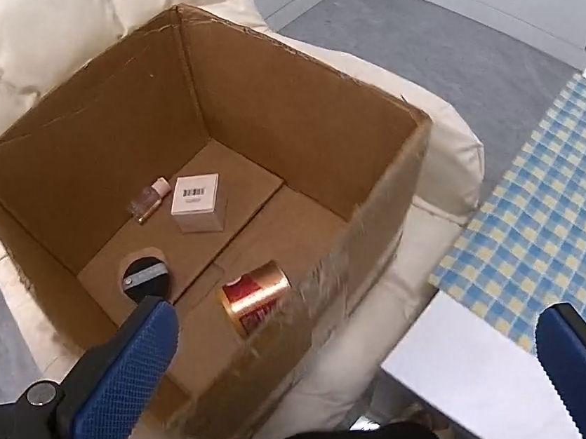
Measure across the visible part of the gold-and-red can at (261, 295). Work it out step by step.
True size ≈ 6.7 cm
Edge pixels: (227, 315), (288, 280)
Size in pixels = sqrt((288 - 227)^2 + (315 - 280)^2) = 70 px
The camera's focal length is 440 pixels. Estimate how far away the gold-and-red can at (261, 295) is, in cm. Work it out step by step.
Distance = focal length * true size / size in pixels = 440 * 6.7 / 70 = 42.1 cm
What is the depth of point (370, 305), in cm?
47.4
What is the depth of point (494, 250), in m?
0.45
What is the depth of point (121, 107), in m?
0.42
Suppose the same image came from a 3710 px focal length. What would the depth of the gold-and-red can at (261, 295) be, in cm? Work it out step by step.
Distance = focal length * true size / size in pixels = 3710 * 6.7 / 70 = 355.1 cm
